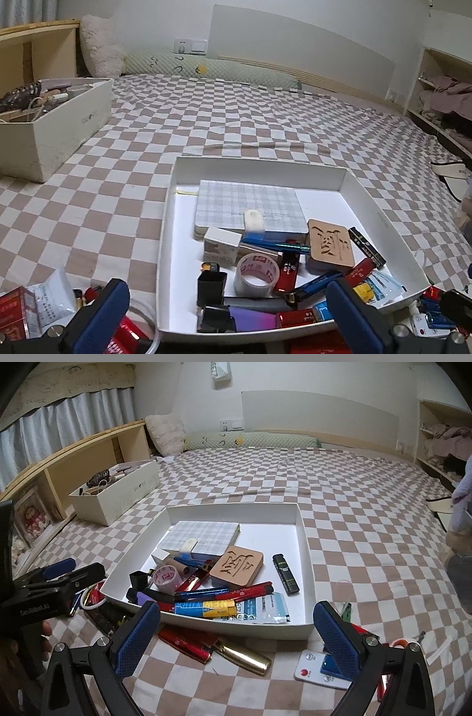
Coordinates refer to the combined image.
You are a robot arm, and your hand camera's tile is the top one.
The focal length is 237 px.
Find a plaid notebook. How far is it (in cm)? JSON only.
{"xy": [247, 207], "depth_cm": 31.8}
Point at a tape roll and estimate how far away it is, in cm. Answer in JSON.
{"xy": [257, 274], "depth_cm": 25.7}
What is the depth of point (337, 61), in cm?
105.1
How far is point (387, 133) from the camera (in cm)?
82.6
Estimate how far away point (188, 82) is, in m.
0.90
